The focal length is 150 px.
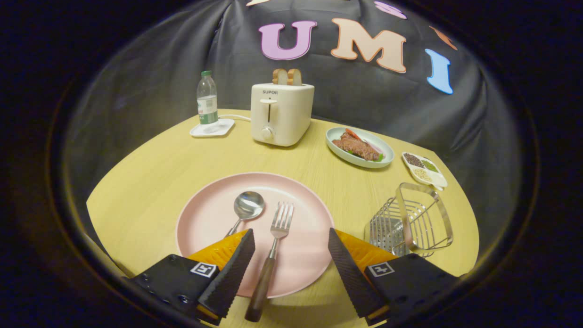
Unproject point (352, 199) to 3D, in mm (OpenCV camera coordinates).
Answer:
(111, 74, 260)

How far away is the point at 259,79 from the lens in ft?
2.163

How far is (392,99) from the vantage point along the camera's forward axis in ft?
1.705

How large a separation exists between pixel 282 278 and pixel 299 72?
52.2cm

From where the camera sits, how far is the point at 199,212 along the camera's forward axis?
0.623ft

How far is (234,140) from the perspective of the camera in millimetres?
410

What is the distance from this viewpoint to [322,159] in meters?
0.361

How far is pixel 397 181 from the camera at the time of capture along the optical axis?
31.0cm

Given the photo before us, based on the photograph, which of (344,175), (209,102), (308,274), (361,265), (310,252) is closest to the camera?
(361,265)

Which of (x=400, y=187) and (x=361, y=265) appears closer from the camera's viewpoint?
(x=361, y=265)

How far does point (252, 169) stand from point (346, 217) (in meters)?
0.209

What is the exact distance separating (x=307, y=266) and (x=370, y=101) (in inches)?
28.07

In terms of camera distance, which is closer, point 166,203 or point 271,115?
point 166,203

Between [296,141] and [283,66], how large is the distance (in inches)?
20.10

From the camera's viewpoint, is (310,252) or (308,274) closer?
(308,274)

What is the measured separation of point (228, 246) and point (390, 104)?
30.14 inches

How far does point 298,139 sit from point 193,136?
1.105 feet

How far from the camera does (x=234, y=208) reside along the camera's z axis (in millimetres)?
210

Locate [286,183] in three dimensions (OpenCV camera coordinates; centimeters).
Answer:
(-0.8, 3.5, 24.7)

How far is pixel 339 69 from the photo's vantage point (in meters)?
0.531

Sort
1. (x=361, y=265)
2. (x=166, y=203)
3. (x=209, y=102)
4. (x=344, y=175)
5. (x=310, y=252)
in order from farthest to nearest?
(x=209, y=102) > (x=344, y=175) > (x=166, y=203) > (x=310, y=252) > (x=361, y=265)

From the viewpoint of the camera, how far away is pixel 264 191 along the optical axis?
250 millimetres

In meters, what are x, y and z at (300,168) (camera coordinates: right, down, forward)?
(0.020, 0.011, 0.327)
